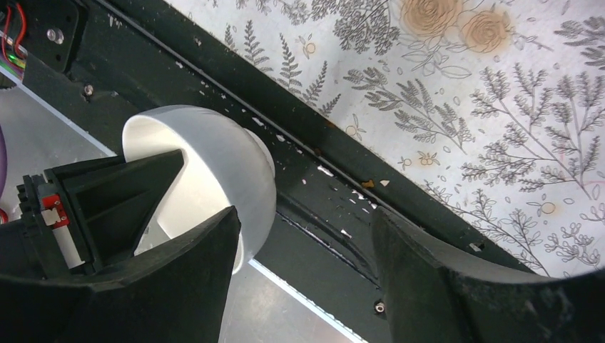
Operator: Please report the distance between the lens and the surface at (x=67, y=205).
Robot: 7.1 in
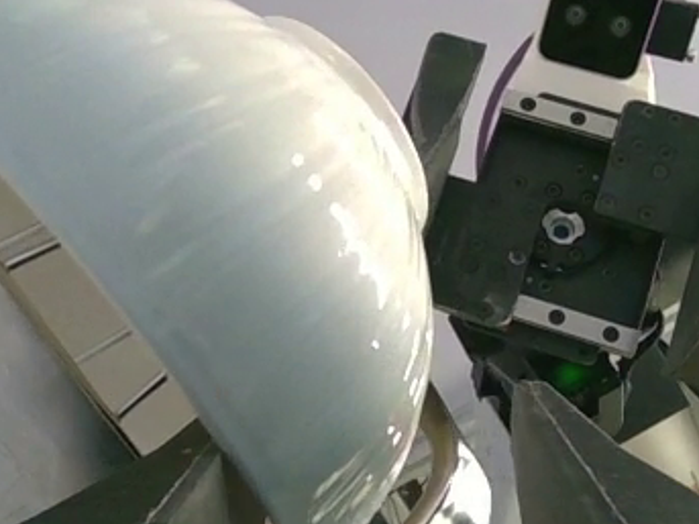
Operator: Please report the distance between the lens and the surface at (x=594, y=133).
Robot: 13.0 in
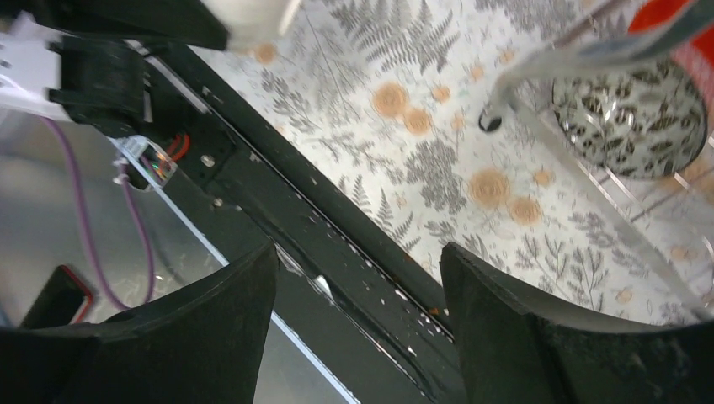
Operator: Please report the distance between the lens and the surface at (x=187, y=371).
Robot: 2.9 in
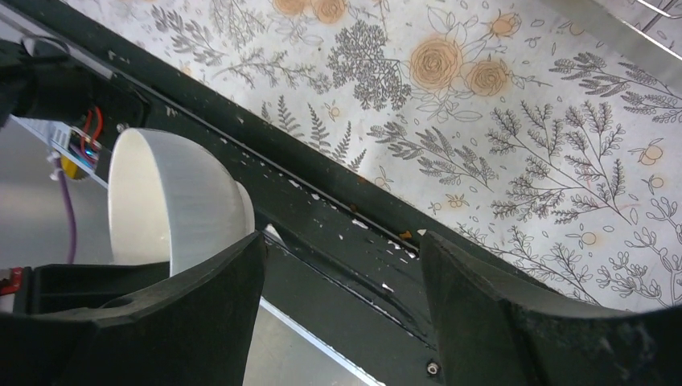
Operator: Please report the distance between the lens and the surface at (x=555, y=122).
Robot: 9.8 in
